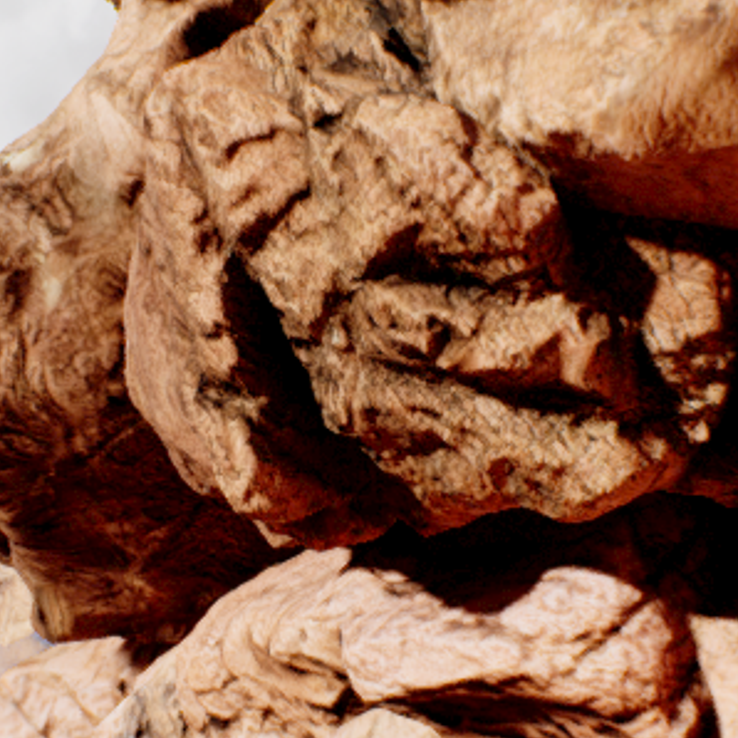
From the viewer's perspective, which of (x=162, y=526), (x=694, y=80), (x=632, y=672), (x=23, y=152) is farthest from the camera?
(x=162, y=526)

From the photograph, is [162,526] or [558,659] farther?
[162,526]

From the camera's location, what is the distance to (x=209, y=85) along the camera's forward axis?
10644 mm

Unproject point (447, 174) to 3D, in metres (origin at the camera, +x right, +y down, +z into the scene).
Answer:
(0.76, -2.02, 8.60)

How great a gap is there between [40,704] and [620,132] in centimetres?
3371

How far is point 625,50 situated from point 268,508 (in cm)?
751

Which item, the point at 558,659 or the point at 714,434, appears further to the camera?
the point at 558,659

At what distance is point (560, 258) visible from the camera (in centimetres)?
917

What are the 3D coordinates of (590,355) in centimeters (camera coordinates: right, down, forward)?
(243, -13, 928)

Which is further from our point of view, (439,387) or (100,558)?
(100,558)

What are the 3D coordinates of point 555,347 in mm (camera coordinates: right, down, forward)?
(2032, -209, 9192)

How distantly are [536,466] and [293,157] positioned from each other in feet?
16.3

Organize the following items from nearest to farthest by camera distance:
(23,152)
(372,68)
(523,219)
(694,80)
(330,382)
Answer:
(694,80) → (523,219) → (372,68) → (330,382) → (23,152)

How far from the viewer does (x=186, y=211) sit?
11138 millimetres

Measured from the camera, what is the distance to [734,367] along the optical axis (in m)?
9.99

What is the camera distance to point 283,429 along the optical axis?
12.1 metres

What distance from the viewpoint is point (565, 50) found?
803cm

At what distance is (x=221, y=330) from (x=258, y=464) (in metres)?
2.05

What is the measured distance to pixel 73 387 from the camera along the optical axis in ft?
67.4

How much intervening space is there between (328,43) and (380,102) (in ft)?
9.70

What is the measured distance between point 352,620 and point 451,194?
34.2 ft

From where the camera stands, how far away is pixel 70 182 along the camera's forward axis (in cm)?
1970

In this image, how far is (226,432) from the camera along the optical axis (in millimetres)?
11629
